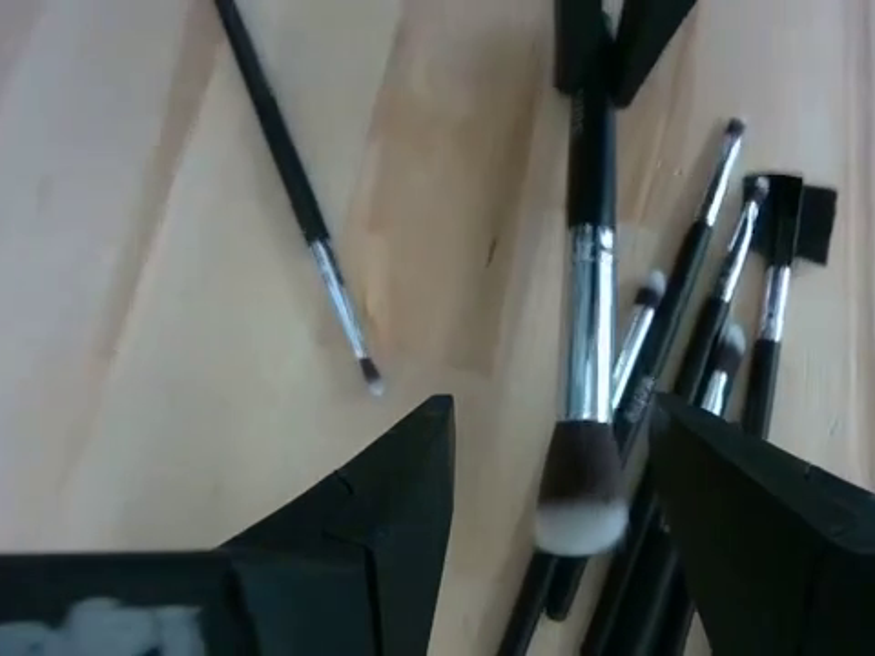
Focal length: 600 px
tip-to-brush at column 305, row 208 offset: left 6.1 cm, up 3.1 cm and forward 5.4 cm
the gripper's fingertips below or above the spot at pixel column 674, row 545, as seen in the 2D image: above
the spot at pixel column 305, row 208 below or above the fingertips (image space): above
